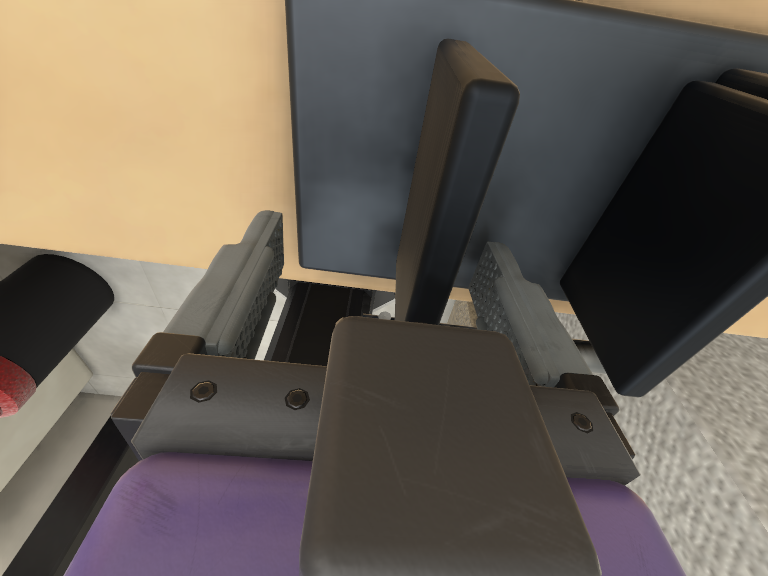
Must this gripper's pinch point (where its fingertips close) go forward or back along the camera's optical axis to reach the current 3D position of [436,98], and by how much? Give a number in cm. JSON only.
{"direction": "back", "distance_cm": 5.4}

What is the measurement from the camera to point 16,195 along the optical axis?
182mm

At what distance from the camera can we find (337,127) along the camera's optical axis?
0.14 meters

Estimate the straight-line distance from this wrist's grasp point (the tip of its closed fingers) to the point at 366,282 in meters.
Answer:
0.06

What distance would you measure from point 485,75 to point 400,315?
81mm

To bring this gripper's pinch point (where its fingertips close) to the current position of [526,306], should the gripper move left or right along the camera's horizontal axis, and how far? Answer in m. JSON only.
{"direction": "right", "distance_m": 0.051}

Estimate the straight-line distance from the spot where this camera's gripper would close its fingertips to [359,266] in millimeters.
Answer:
33

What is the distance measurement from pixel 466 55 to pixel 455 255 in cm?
5.2

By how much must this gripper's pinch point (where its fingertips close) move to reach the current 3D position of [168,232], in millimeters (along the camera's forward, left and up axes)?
(37, 124, 16)

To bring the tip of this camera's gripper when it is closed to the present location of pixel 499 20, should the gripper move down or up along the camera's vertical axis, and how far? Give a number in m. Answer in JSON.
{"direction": "up", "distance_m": 0.074}

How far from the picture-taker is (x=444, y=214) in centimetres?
8.4

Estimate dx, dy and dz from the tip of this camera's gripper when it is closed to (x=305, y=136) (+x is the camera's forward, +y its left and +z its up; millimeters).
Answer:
(-16, 33, 47)

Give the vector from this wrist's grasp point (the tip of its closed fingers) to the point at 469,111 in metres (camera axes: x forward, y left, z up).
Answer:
(-0.089, -0.018, 0.019)

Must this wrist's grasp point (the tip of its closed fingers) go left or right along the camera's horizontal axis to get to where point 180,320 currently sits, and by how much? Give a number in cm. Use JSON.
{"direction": "left", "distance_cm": 5.4}

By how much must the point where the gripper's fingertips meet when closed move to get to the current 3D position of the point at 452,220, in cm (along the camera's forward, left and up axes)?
(-7.3, -1.8, 0.1)

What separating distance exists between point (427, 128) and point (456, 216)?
0.05 metres

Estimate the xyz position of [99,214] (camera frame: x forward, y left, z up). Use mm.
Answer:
(188, 159, 41)

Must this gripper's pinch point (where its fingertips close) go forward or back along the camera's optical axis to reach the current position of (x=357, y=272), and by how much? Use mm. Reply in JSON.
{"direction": "forward", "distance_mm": 32}

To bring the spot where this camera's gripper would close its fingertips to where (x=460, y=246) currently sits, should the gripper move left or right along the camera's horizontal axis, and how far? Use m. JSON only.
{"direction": "right", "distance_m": 0.021}

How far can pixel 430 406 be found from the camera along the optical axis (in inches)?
1.78
